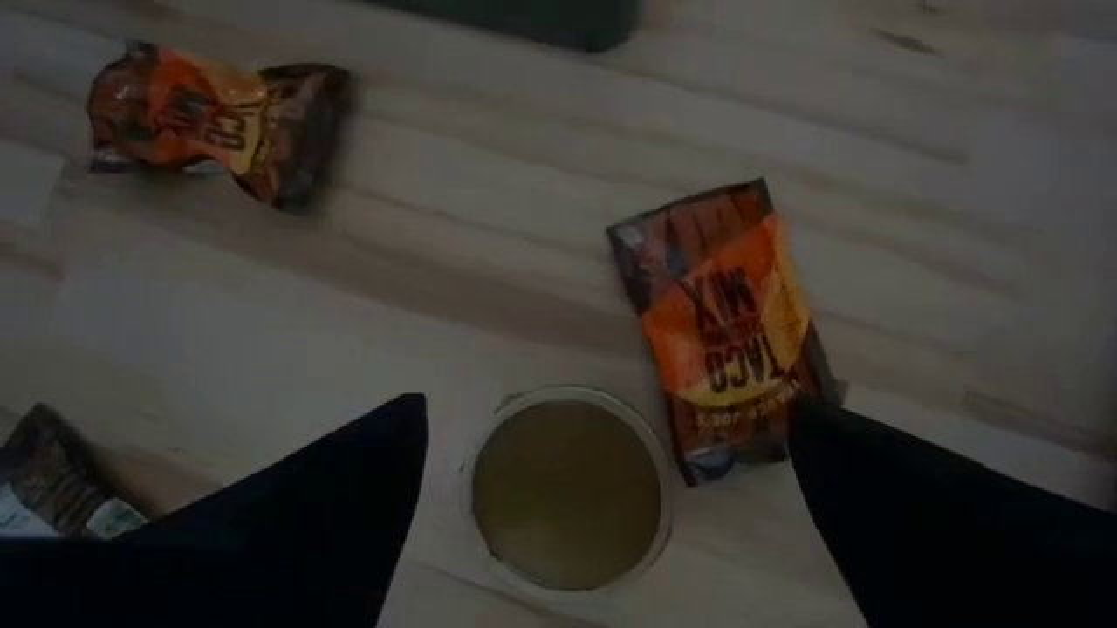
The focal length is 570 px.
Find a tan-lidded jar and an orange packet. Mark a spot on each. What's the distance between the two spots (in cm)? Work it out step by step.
Tan-lidded jar: at (568, 489), depth ≈ 15.4 cm
Orange packet: at (725, 332), depth ≈ 24.8 cm
Gap in the image plane ≈ 8.0 cm
Depth gap = 24.8 − 15.4 = 9.4 cm
Distance = √(gap in the image plane² + depth gap²) = √(8.0² + 9.4²) = 12.3 cm
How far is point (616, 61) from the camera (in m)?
0.281
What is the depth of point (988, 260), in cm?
25.2
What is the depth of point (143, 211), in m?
0.299
